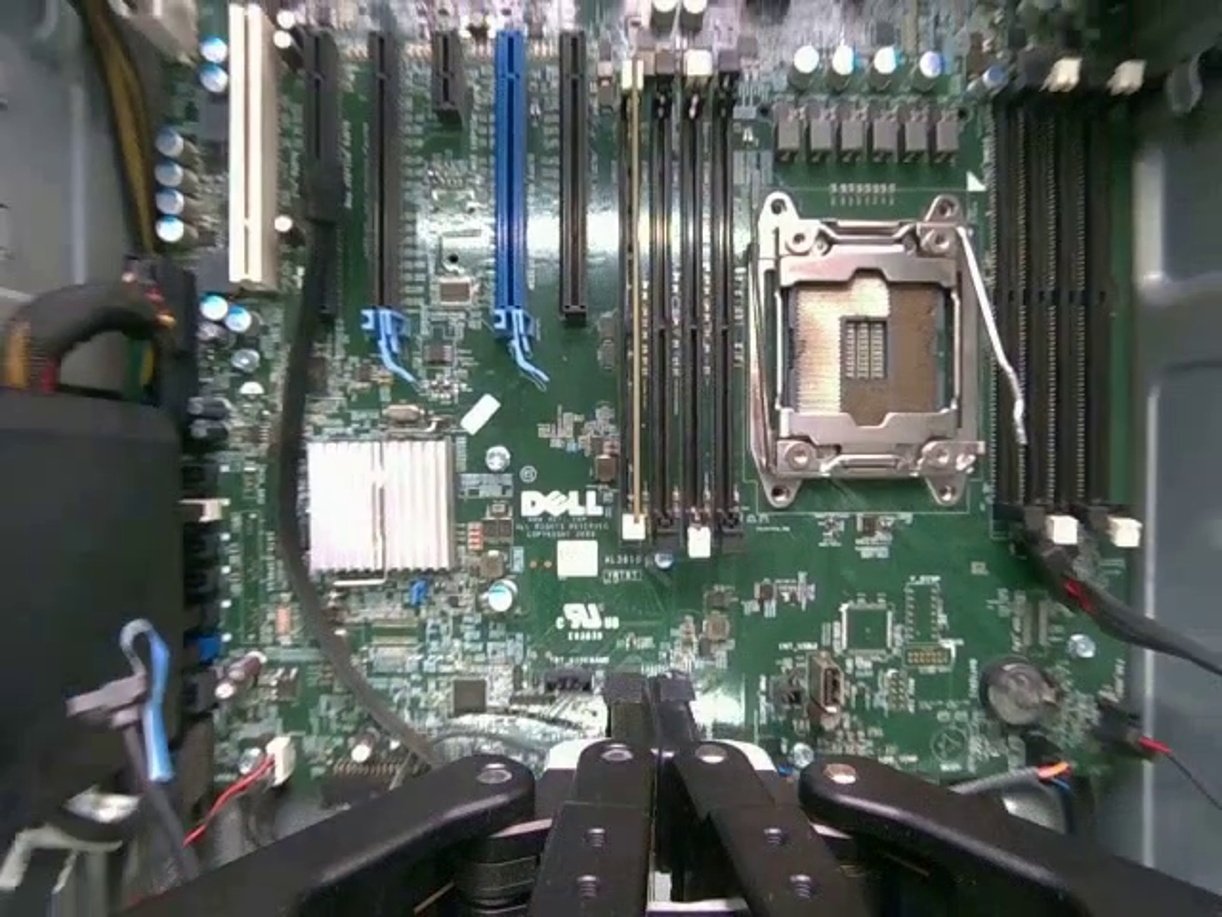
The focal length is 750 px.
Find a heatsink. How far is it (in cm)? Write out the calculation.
Position in the image: (379, 495)
Endpoints: (310, 508), (452, 505)
Size in the image = sqrt((452 - 310)^2 + (508 - 505)^2) = 142 px
Actual size ≈ 4.5 cm
Depth = focal length * actual size / size in the image = 750 * 4.5 / 142 = 23.8 cm
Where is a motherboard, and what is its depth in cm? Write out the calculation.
Position in the image: (718, 342)
Endpoints: (201, 391), (1128, 388)
Size in the image = sqrt((1128 - 201)^2 + (391 - 388)^2) = 927 px
Actual size ≈ 30.8 cm
Depth = focal length * actual size / size in the image = 750 * 30.8 / 927 = 24.9 cm
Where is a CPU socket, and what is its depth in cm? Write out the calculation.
Position in the image: (863, 354)
Endpoints: (861, 220), (867, 478)
Size in the image = sqrt((867 - 861)^2 + (478 - 220)^2) = 258 px
Actual size ≈ 8.4 cm
Depth = focal length * actual size / size in the image = 750 * 8.4 / 258 = 24.4 cm
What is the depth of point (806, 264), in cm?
24.3
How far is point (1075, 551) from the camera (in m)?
0.25
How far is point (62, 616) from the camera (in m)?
0.17
